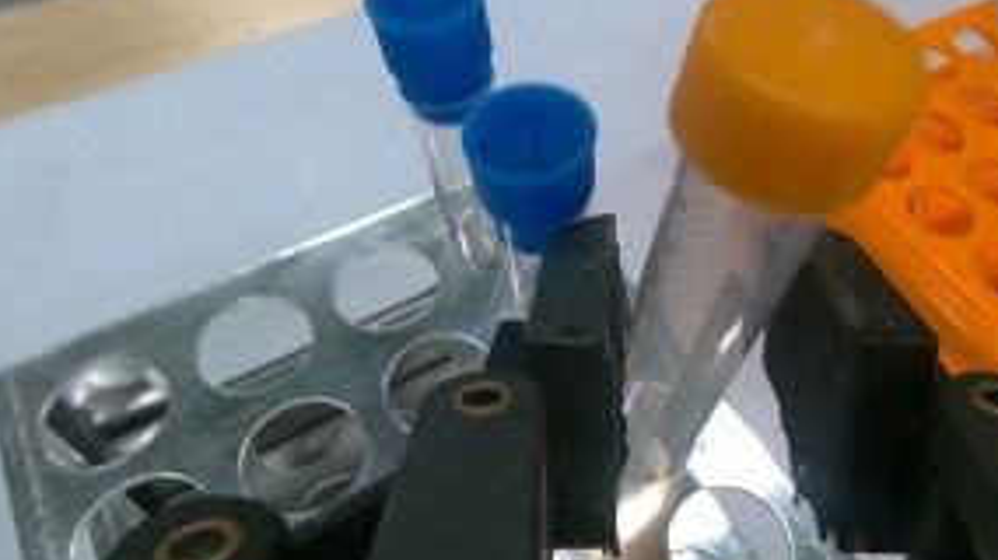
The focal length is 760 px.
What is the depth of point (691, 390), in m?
0.089
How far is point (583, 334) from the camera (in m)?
0.075
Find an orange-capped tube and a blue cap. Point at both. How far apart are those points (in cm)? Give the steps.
Orange-capped tube: pixel (800, 89), depth ≈ 5.7 cm
Blue cap: pixel (530, 127), depth ≈ 8.3 cm
Gap across the image ≈ 2.3 cm
Depth gap = 8.3 - 5.7 = 2.6 cm
Distance = √(gap across the image² + depth gap²) = √(2.3² + 2.6²) = 3.5 cm
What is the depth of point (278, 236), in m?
0.232
